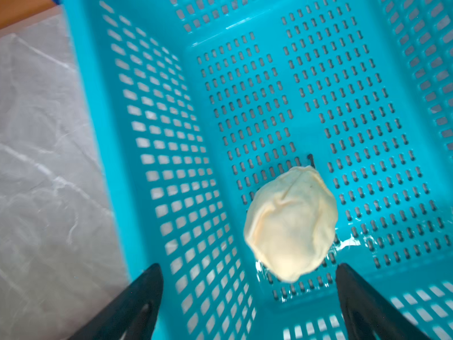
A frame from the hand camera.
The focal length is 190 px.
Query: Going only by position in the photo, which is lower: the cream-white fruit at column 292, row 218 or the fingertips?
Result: the fingertips
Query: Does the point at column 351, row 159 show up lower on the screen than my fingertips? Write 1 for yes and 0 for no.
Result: 0
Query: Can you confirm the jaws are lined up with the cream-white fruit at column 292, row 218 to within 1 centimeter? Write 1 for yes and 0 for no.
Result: 0
